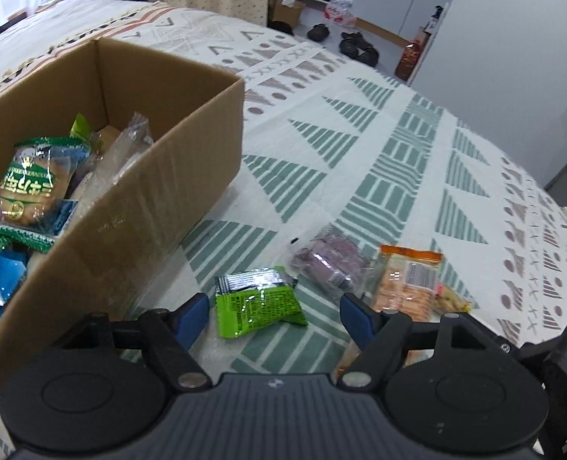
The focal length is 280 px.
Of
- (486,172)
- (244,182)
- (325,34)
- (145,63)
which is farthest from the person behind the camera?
(325,34)

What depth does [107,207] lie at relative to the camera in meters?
0.09

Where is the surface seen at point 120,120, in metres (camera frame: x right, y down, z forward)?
(-0.143, -0.097, 0.203)

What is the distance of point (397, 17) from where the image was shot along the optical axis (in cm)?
166.2

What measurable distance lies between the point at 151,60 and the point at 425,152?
295 millimetres

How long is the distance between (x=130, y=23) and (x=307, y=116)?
1.562ft

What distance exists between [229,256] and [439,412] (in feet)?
0.50

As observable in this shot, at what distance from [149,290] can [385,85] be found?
411mm

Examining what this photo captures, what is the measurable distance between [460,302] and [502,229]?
145 mm

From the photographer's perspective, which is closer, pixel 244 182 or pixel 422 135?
pixel 244 182

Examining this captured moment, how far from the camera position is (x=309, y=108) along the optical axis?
296 mm

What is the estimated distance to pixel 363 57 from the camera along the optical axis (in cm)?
135.3

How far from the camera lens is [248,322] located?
136 mm

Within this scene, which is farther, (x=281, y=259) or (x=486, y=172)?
(x=486, y=172)

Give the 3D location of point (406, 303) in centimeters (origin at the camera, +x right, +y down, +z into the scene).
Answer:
(7.4, 4.4, 15.3)

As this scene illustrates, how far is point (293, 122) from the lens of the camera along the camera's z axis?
10.77 inches

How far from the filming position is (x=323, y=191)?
228 mm

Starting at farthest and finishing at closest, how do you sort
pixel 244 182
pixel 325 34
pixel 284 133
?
pixel 325 34
pixel 284 133
pixel 244 182

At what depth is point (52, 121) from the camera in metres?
0.15

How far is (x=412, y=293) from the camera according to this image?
15.7cm

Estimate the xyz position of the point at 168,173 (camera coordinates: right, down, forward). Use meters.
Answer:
(-0.051, -0.025, 0.115)

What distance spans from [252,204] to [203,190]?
0.06 m

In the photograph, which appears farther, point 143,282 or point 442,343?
point 143,282
